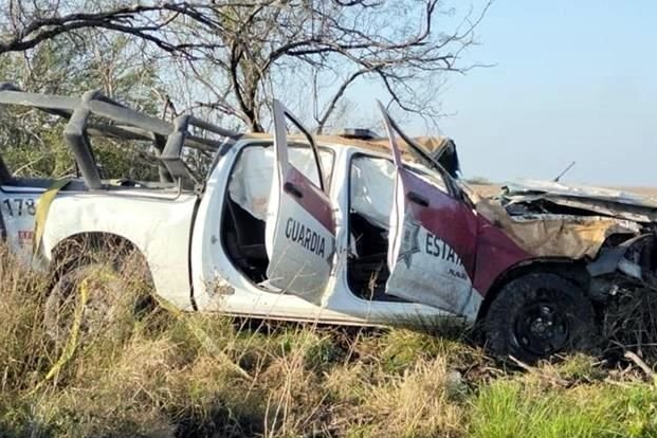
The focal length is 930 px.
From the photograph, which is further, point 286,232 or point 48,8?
point 48,8

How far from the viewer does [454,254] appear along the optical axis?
22.6ft

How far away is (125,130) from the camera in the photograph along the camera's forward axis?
8.35 metres

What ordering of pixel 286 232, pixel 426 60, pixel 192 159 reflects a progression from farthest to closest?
1. pixel 426 60
2. pixel 192 159
3. pixel 286 232

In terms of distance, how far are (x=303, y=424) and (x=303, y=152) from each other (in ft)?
8.86

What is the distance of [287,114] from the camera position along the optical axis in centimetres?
696

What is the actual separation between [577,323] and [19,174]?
7.76 m

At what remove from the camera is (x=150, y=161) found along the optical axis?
9571mm

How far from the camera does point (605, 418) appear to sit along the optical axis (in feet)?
17.4

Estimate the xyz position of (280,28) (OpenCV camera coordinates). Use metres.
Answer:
(-0.62, -2.49, 12.21)

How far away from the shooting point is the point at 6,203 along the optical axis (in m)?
7.54

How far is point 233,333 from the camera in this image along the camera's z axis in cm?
675

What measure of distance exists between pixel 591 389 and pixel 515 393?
2.20 ft

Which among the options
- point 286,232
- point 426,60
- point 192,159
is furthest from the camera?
point 426,60

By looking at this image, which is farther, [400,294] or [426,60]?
[426,60]

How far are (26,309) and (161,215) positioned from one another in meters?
1.49

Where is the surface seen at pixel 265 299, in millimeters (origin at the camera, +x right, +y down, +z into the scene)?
(-473, 603, 6893)

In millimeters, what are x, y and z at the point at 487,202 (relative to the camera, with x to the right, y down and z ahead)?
(1230, -126, 7182)

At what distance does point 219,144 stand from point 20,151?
5.36 metres

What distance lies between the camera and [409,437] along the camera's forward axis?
526 centimetres

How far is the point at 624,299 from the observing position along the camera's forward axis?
280 inches

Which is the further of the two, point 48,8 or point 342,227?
point 48,8

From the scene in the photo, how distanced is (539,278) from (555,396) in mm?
1371
